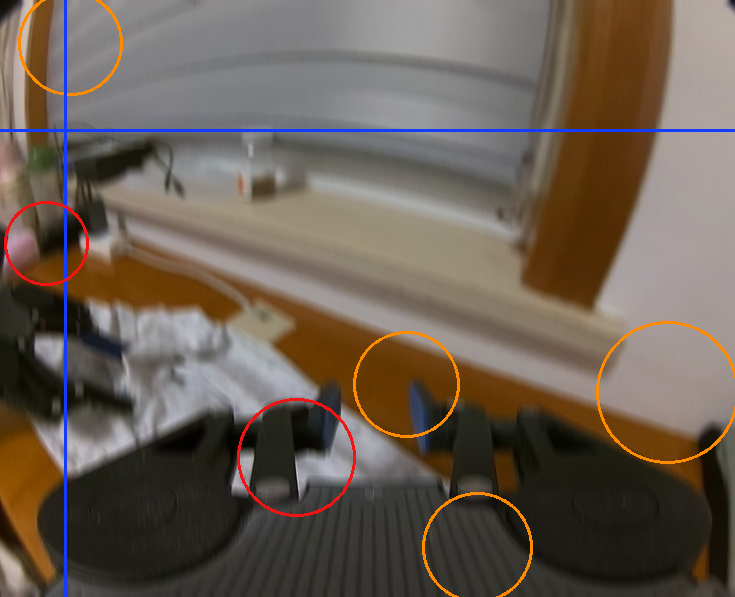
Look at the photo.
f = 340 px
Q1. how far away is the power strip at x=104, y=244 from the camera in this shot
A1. approximately 44.8 centimeters

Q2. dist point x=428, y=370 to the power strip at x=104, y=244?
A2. approximately 55.9 centimeters

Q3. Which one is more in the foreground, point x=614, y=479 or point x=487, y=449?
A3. point x=614, y=479

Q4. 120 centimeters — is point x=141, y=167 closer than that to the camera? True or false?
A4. true

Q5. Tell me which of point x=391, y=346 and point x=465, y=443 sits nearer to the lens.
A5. point x=465, y=443

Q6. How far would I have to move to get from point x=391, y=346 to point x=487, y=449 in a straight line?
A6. approximately 30.6 centimeters

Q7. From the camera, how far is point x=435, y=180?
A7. approximately 37.5 centimeters

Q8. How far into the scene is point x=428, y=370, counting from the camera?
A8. approximately 35.1 centimeters

